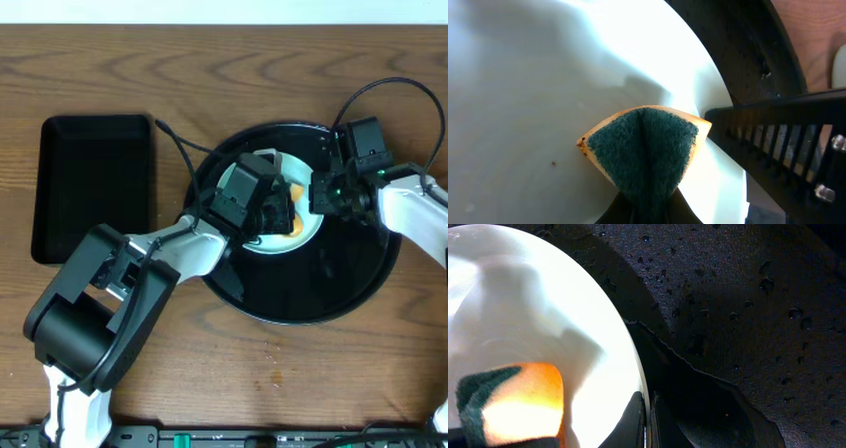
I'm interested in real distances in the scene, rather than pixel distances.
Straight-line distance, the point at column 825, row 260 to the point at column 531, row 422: 150 millimeters.
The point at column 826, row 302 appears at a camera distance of 82 millimeters.
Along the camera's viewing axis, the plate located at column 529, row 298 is 115 millimeters out.
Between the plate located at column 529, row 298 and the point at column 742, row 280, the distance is 112 millimeters.
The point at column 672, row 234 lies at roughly 96 millimeters from the camera.
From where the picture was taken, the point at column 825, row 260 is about 81 millimeters away.
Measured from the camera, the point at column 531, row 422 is 99 millimeters away.
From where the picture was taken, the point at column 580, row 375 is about 111 millimeters away.
